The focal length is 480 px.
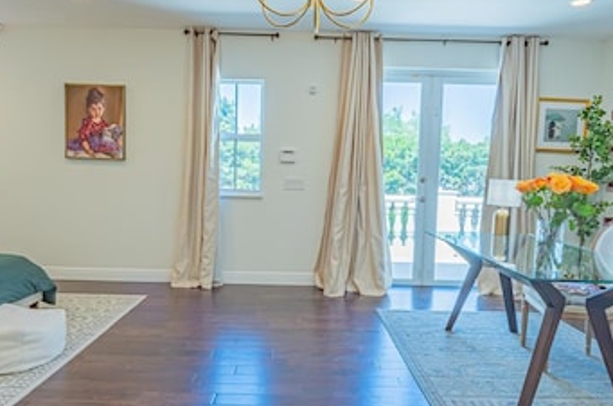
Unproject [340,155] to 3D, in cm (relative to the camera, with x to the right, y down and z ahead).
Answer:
(34, -48, 489)

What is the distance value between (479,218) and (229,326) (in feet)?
9.87

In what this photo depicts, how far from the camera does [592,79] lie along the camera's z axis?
5.06 m

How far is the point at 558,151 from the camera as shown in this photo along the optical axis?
504cm

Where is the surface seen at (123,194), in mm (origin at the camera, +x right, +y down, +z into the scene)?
(-1965, -82, 5051)

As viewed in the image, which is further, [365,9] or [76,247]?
[76,247]

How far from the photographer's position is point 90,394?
96.9 inches

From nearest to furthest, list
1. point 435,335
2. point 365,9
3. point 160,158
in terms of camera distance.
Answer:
point 435,335
point 365,9
point 160,158

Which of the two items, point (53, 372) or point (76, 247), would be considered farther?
point (76, 247)

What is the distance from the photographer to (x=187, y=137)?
4.91 m

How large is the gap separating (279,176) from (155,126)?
4.62ft

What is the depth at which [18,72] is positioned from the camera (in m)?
4.94

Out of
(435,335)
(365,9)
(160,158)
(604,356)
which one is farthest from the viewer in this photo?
(160,158)

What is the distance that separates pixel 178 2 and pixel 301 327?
293 cm

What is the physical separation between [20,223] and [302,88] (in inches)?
131

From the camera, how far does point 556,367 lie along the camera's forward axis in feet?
9.89

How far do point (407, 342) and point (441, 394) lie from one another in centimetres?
81

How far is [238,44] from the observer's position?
4.97 m

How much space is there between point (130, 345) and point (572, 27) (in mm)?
4787

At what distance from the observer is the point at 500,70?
493cm

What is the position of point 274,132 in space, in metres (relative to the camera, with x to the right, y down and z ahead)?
(-0.35, -0.74, 5.03)

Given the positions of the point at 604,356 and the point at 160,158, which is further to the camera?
the point at 160,158

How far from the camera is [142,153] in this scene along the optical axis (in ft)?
16.5
